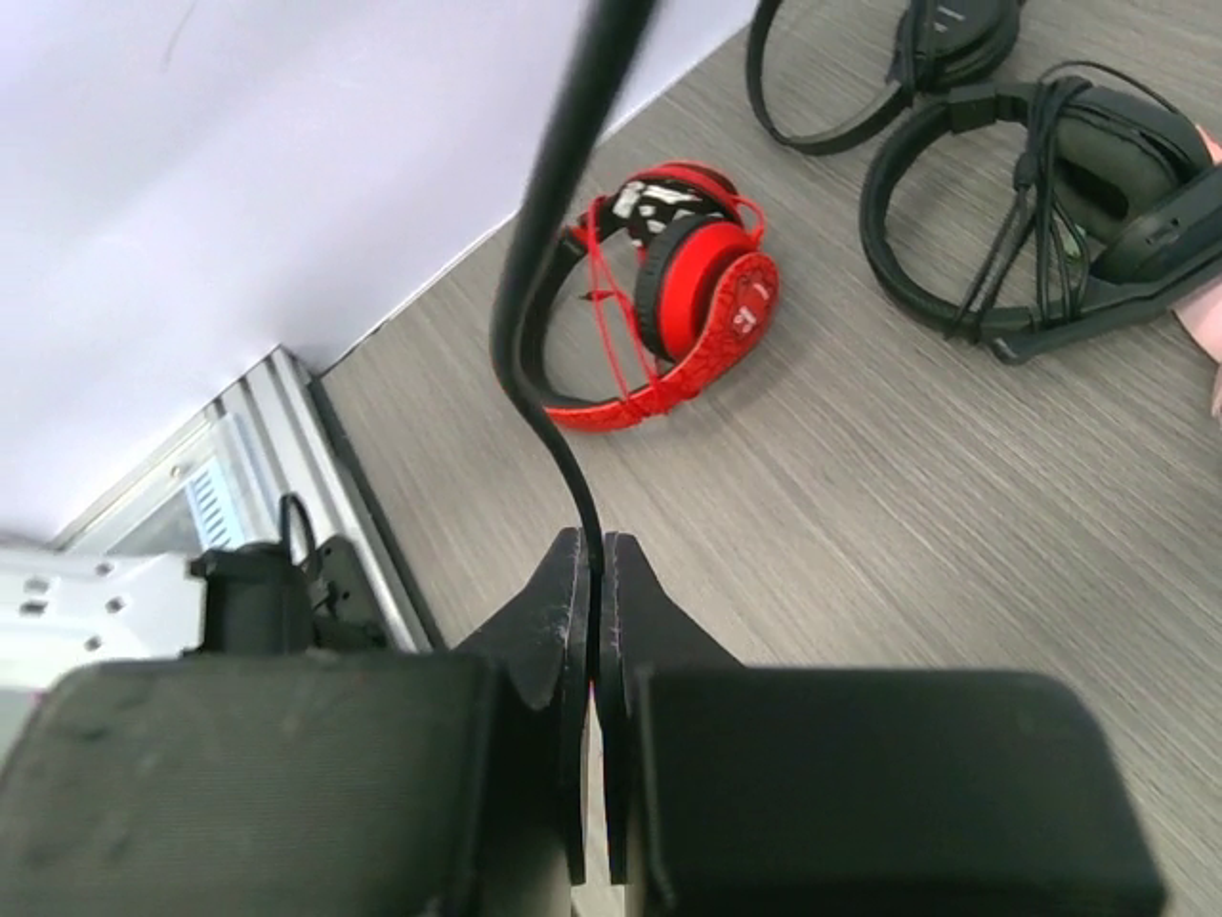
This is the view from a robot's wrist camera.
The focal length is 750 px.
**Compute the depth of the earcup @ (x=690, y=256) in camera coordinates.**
Depth: 0.415 m.

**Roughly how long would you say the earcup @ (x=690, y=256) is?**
Estimated 0.082 m.

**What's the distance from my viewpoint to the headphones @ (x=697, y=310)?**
Close to 0.420 m.

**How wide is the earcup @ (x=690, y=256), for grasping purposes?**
0.044 m

